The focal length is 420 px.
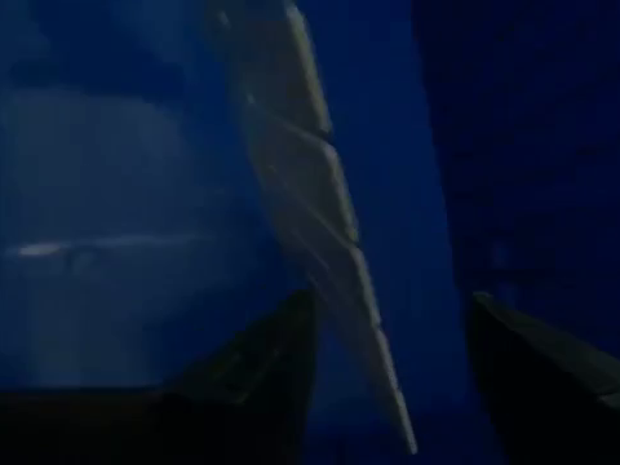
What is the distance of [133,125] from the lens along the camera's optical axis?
271 millimetres

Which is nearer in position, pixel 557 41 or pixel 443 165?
pixel 557 41

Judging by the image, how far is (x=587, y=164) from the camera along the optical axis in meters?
0.207

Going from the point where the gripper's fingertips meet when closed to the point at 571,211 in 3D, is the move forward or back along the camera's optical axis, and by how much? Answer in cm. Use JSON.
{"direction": "forward", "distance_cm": 11.0}

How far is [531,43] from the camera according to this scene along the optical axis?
0.768 feet

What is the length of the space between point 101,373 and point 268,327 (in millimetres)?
201

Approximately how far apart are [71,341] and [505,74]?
30.1 cm

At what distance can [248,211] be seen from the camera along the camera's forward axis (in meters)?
0.278

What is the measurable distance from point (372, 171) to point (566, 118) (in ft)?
0.434

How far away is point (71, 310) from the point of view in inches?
9.65

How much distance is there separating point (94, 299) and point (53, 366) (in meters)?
0.039

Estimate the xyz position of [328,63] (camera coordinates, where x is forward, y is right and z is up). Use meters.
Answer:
(0.313, 0.015, 0.126)

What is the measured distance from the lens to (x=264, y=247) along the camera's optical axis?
0.277 m

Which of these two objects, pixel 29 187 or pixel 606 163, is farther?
pixel 29 187

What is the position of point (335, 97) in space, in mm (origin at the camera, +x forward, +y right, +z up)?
(311, 19, 100)

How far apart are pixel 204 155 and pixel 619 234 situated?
24.1 cm

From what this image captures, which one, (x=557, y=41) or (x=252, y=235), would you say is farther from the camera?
(x=252, y=235)

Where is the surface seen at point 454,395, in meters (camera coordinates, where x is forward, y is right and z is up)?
(0.288, 0.103, -0.116)

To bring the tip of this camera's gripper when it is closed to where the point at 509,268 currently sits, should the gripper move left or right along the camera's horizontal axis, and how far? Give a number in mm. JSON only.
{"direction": "right", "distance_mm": 108}

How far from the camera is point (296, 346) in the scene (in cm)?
8.4

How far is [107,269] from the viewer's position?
0.254m

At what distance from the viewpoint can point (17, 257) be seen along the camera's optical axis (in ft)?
0.799

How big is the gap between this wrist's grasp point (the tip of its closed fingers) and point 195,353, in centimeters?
18.0

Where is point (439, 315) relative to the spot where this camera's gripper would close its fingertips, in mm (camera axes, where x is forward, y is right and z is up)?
(194, 74, -42)

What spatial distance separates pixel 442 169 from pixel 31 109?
0.272 m
